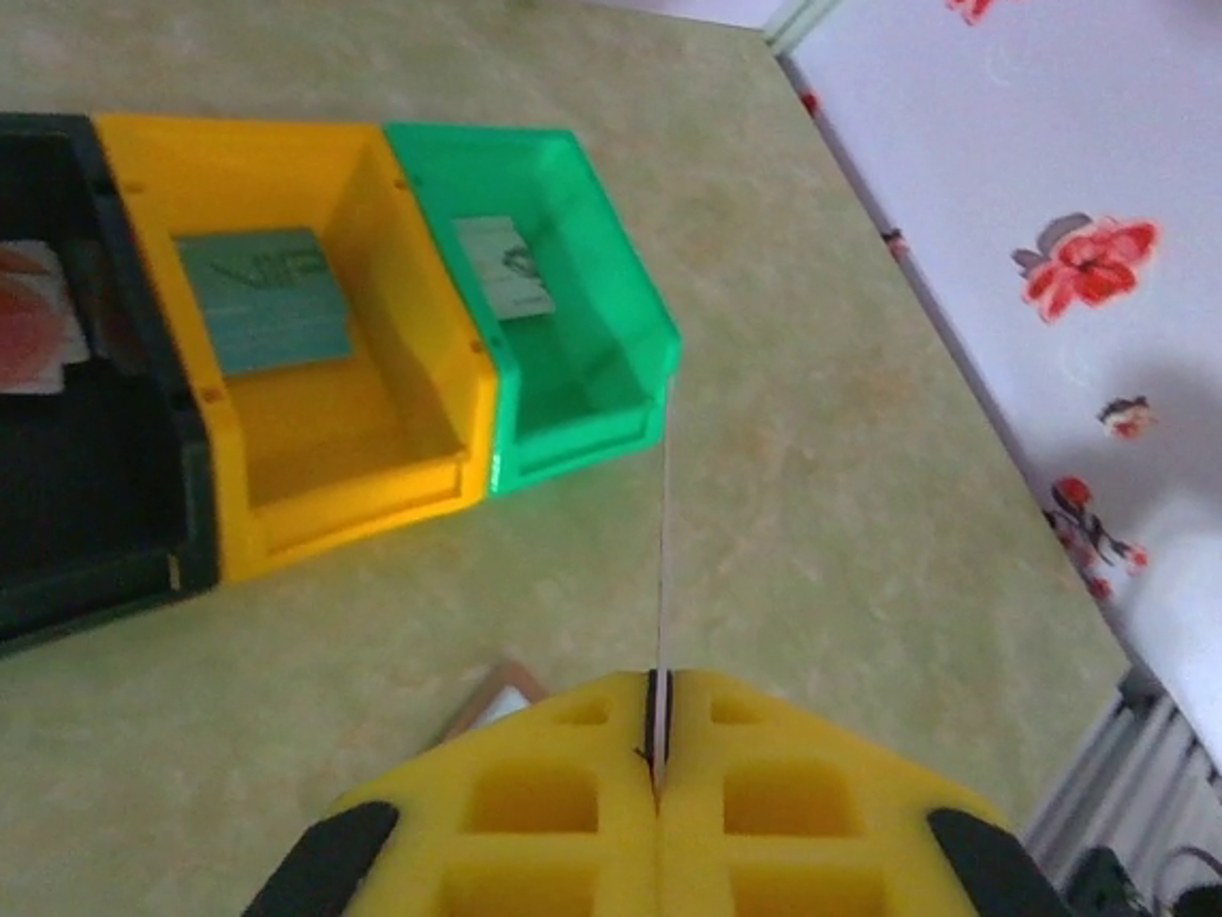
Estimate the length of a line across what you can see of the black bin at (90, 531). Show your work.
Physical size ≈ 18.0 cm
Edges: (91, 131), (91, 623)
Apparent size = 623 - 131 = 492 px
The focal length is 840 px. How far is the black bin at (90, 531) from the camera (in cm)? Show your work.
Distance from the camera = focal length × physical size / apparent size = 840 × 18.0 / 492 = 30.7 cm
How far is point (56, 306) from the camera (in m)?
0.338
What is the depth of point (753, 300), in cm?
64.6
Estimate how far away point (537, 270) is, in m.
0.509
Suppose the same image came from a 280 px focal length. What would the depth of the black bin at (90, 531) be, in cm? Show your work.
Distance from the camera = focal length × physical size / apparent size = 280 × 18.0 / 492 = 10.2 cm
